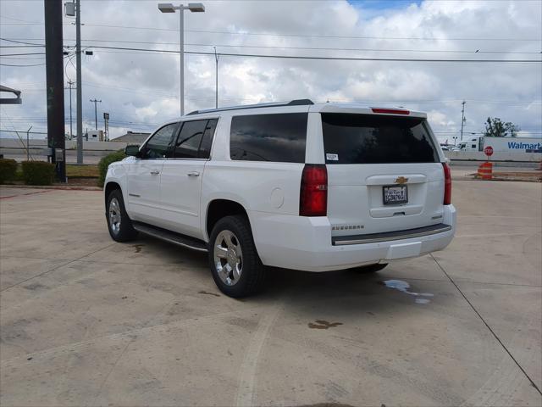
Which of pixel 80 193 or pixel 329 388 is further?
pixel 80 193

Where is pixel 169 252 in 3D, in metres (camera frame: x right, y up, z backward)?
(-1.48, -0.71, -6.88)

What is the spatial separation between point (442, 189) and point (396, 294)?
49.3 inches

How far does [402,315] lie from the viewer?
455cm

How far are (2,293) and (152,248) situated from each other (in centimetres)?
237

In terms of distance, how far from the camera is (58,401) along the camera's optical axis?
2.97m

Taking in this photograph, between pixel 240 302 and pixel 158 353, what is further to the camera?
pixel 240 302

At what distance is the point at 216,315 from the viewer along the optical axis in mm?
4398

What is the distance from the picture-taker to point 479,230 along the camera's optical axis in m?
9.35

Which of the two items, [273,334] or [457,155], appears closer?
[273,334]

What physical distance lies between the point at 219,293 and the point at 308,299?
95 centimetres

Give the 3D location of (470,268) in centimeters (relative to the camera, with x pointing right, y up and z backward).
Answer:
(271, -88, -639)

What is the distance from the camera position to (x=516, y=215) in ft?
37.7

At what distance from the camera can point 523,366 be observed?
141 inches

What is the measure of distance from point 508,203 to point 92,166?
21.8m

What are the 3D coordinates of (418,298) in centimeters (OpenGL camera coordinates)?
(159, -103, -507)

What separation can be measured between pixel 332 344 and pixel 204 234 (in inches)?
81.1

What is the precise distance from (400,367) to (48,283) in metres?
3.90

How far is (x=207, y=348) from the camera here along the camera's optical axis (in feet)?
12.2

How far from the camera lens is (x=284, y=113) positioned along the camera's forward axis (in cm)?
440

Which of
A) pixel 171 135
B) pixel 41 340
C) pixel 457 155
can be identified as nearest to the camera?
pixel 41 340

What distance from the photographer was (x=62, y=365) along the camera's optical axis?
343 cm

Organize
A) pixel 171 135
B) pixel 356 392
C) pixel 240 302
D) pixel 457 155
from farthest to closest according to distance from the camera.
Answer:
pixel 457 155 → pixel 171 135 → pixel 240 302 → pixel 356 392
